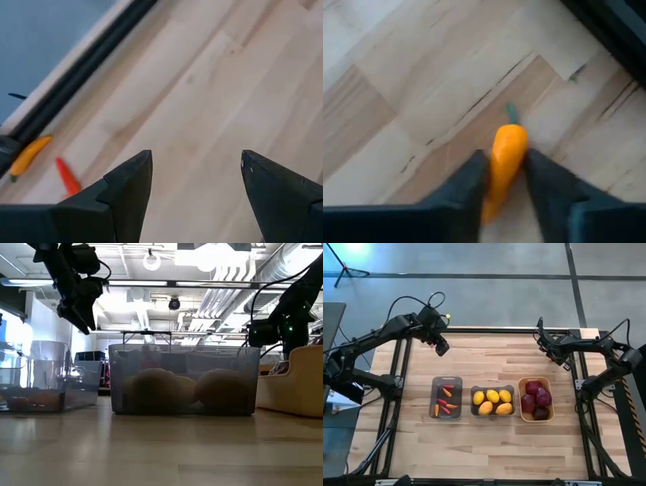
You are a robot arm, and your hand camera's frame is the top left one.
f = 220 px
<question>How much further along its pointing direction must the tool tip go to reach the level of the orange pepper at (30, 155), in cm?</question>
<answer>13.6 cm.</answer>
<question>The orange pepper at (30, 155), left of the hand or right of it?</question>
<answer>Left.</answer>
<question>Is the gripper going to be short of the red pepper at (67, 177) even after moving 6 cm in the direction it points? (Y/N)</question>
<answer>Y.</answer>
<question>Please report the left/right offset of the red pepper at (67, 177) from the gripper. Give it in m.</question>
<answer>Left 0.148 m.</answer>
